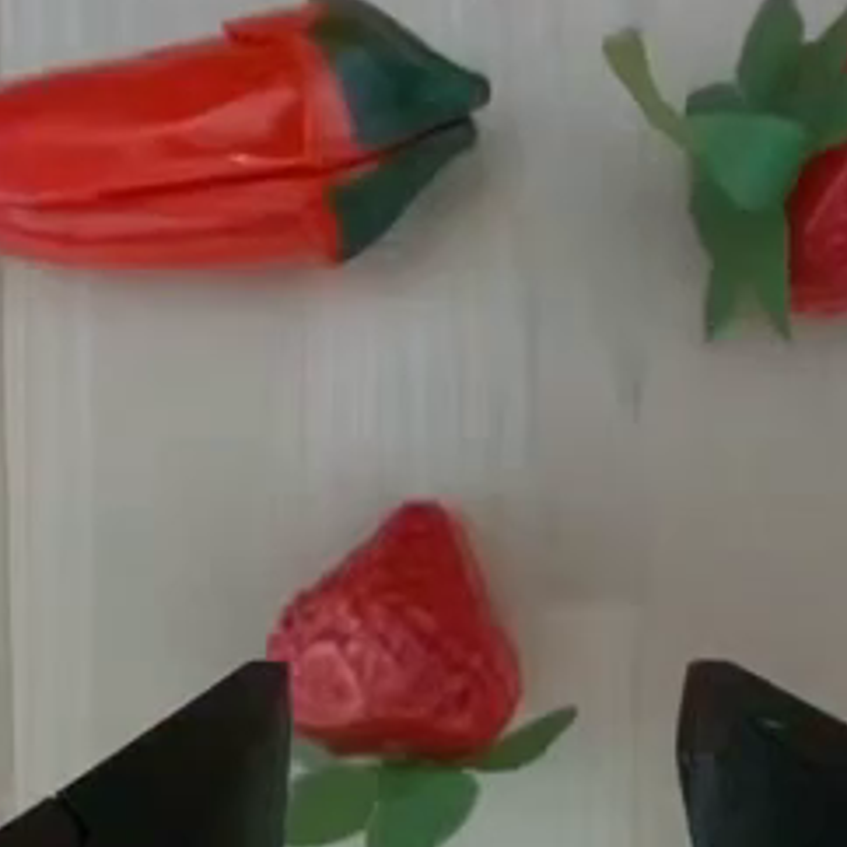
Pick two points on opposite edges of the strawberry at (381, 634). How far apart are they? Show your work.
True size ≈ 2.6 cm
Endpoints: (350, 558), (434, 758)
Apparent size = √((434 - 350)² + (758 - 558)²) = 217 px
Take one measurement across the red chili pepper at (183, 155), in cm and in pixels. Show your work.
True size ≈ 2.6 cm
Endpoints: (154, 52), (215, 264)
Apparent size = √((215 - 154)² + (264 - 52)²) = 221 px
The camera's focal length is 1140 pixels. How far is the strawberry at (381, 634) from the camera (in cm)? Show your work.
Distance = focal length × true size / apparent size = 1140 × 2.6 / 217 = 13.7 cm
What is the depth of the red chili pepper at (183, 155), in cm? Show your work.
Distance = focal length × true size / apparent size = 1140 × 2.6 / 221 = 13.4 cm
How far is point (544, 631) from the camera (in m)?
0.155
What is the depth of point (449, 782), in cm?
13.3
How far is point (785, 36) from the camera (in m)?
0.143
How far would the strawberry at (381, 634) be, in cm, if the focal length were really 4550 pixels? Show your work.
Distance = focal length × true size / apparent size = 4550 × 2.6 / 217 = 54.5 cm
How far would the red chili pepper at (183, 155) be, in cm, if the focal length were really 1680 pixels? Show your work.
Distance = focal length × true size / apparent size = 1680 × 2.6 / 221 = 19.8 cm
